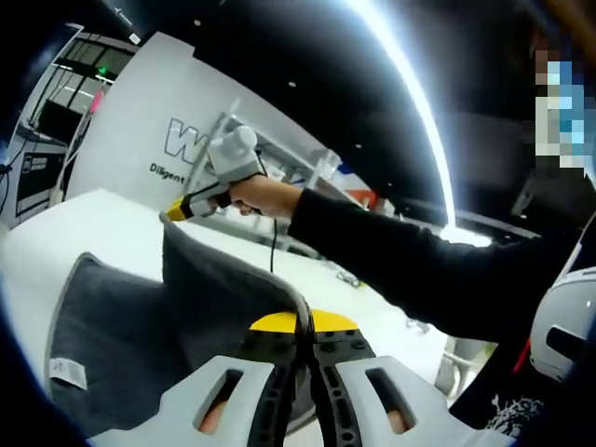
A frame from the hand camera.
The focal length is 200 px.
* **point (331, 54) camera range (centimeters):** 155.6
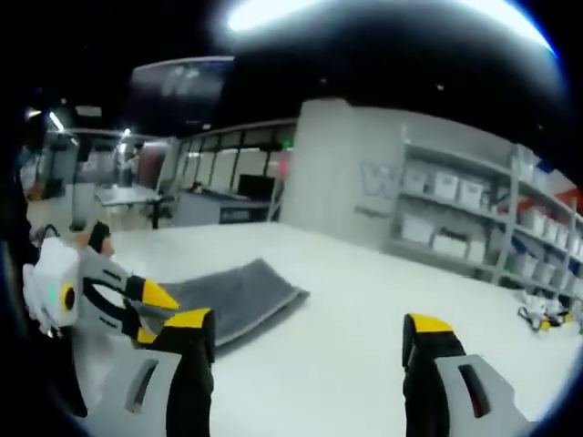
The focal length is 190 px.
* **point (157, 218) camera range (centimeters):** 74.3
